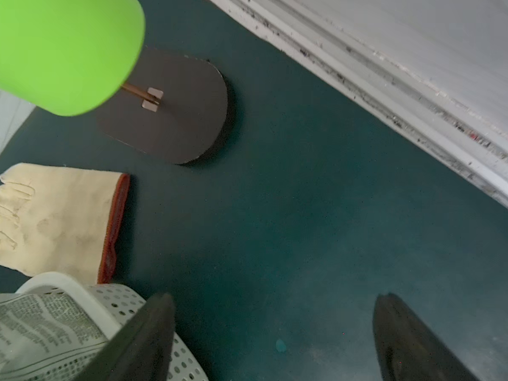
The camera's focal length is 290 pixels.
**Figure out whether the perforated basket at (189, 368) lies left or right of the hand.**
left

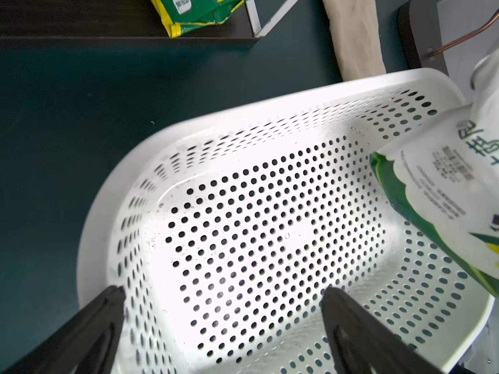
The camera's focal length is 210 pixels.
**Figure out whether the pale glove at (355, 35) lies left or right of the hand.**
right

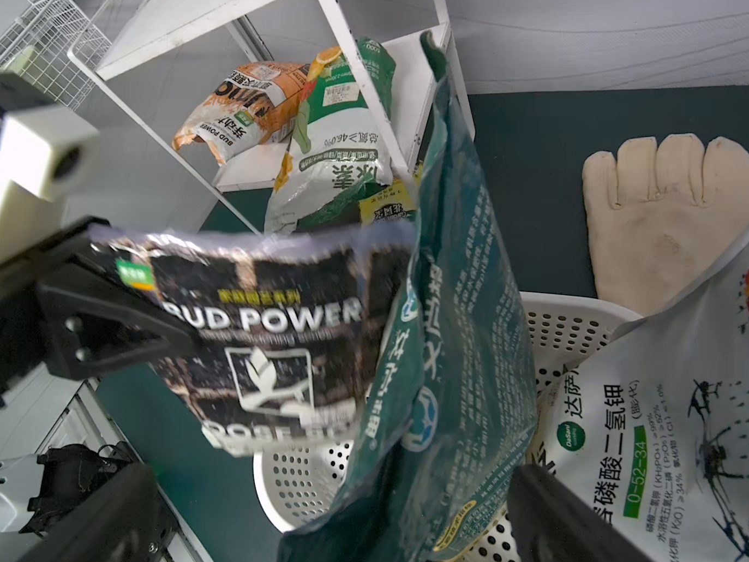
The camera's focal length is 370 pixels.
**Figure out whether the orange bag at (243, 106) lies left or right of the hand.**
left

